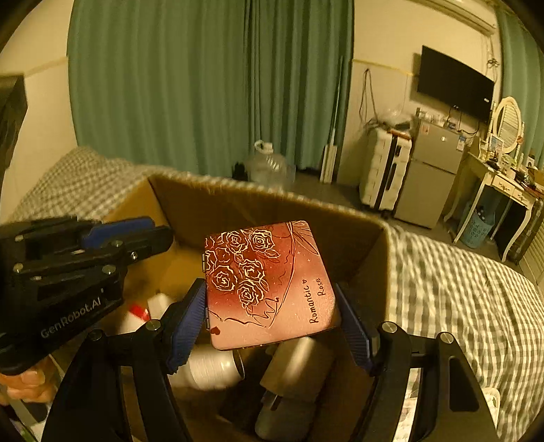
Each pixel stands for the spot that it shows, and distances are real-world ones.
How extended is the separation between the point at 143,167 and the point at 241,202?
1.377ft

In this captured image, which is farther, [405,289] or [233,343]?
[405,289]

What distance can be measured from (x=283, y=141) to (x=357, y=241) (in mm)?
2005

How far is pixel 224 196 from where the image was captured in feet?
0.55

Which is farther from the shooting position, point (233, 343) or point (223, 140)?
point (223, 140)

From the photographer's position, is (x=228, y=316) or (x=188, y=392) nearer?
(x=228, y=316)

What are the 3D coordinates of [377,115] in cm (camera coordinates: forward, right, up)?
(146.7, 86.8, 87.5)

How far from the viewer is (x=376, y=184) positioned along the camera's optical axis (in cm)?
139.6

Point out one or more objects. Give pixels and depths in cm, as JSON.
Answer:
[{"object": "cardboard box", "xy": [363, 243], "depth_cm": 15.0}, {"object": "rose-print case", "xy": [268, 285], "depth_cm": 10.8}]

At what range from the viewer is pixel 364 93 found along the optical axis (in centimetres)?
142.4

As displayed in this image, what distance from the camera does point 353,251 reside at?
0.16 m

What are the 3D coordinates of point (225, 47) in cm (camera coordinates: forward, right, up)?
(125.5, -35.7, 135.8)

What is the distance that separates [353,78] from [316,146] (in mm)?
745

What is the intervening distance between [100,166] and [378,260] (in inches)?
27.42

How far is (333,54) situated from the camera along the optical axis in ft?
4.45

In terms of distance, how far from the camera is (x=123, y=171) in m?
0.44

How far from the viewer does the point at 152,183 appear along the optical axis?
0.18 m

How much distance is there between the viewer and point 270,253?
0.398 ft
